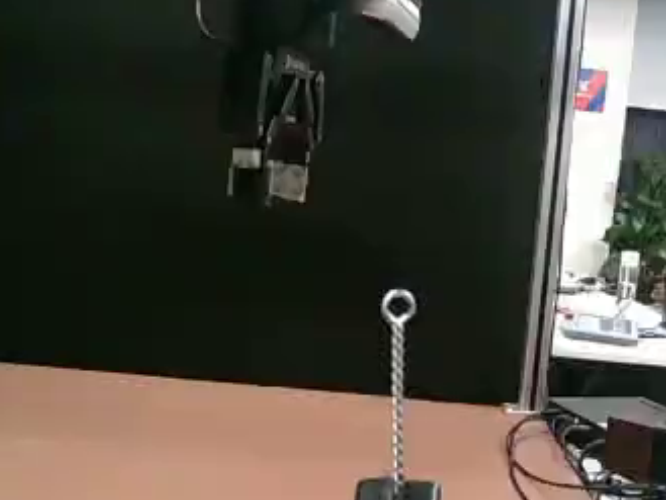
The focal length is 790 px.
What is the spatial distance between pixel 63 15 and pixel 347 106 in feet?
1.630

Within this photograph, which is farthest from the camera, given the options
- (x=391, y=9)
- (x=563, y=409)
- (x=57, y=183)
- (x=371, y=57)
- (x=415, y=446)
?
(x=57, y=183)

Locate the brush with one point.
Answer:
(395, 385)

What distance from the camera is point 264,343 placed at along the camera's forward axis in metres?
1.396

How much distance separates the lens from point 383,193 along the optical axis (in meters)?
1.343

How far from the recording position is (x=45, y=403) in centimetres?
122.8

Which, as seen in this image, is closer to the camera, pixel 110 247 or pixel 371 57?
pixel 371 57

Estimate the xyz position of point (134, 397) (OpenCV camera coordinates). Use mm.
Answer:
(-307, 233, 1293)

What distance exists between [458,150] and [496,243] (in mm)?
173

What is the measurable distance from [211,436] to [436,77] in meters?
0.670

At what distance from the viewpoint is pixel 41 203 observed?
141.6cm

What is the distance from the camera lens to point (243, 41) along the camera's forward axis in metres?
0.522

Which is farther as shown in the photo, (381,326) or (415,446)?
(381,326)

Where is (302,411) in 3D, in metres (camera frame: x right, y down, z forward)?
(-0.045, 0.258, 1.273)

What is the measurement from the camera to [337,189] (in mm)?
1352

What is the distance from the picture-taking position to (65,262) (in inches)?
55.96

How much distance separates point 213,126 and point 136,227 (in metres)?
0.219

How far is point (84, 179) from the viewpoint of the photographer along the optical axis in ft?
4.607
